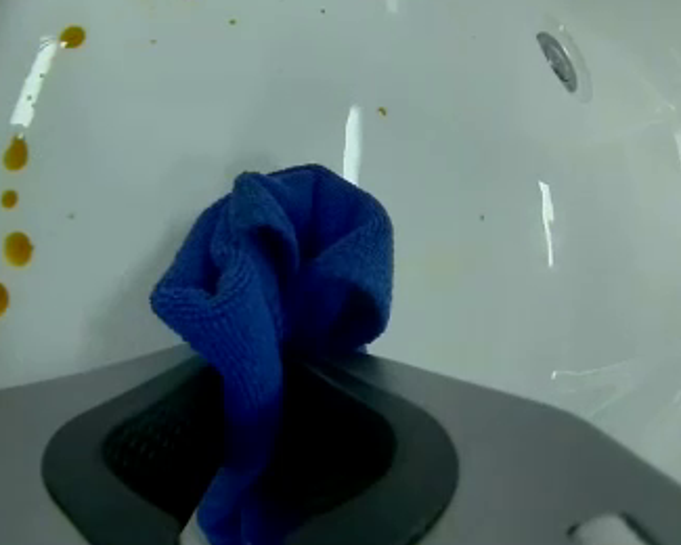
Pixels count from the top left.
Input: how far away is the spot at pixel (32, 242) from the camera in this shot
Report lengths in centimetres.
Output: 8.4
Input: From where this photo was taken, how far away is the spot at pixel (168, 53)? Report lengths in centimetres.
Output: 9.9
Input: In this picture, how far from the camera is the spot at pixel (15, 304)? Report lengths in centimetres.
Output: 8.3
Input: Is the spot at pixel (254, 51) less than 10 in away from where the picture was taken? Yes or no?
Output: Yes.
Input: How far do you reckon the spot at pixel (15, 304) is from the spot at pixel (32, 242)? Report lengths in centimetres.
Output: 2.6
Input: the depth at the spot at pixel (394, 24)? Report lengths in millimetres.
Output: 155
